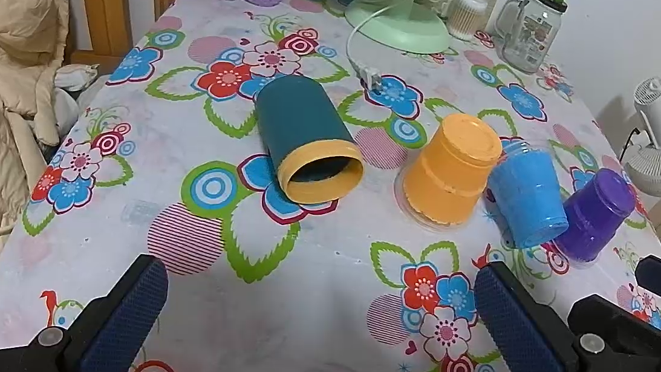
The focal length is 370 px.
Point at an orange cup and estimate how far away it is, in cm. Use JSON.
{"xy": [453, 174], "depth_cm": 26.7}
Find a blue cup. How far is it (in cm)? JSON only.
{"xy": [528, 198], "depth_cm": 27.4}
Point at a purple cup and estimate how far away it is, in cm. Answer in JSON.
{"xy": [593, 213], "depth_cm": 26.4}
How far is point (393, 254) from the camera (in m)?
0.28
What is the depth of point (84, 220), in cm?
24.5
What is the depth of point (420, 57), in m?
0.51
